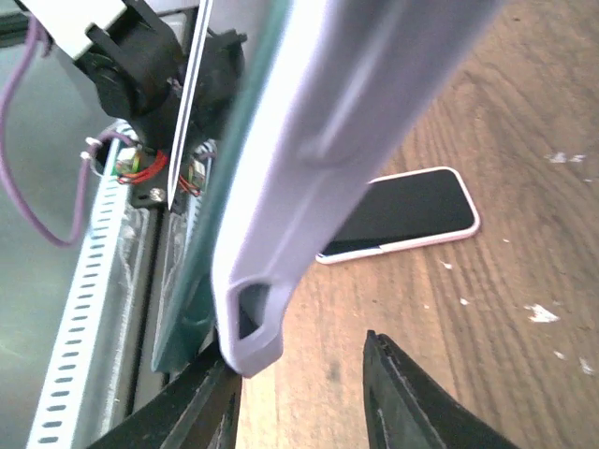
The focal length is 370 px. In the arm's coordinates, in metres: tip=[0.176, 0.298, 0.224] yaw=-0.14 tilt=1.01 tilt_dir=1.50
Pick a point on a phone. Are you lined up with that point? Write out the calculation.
Phone: pixel (413, 210)
Going straight down, the gripper lands at: (334, 420)
Error right in the image ~ 0.081 m
Error up in the image ~ 0.170 m
Image right, in the arm's axes = (cos(yaw), sin(yaw)) = (cos(-0.14), sin(-0.14)) = (0.990, -0.140)
Image up, in the arm's axes = (-sin(yaw), cos(yaw)) = (0.140, 0.990)
Move = error right * image right + error up * image up = 0.081 * (0.990, -0.140) + 0.170 * (0.140, 0.990) = (0.104, 0.157) m
Target = tip + move = (0.176, 0.298) + (0.104, 0.157) = (0.280, 0.455) m
Length of the move = sqrt(0.104**2 + 0.157**2) = 0.188 m
Lined up (within 0.02 m)? 0.188 >= 0.02, so no
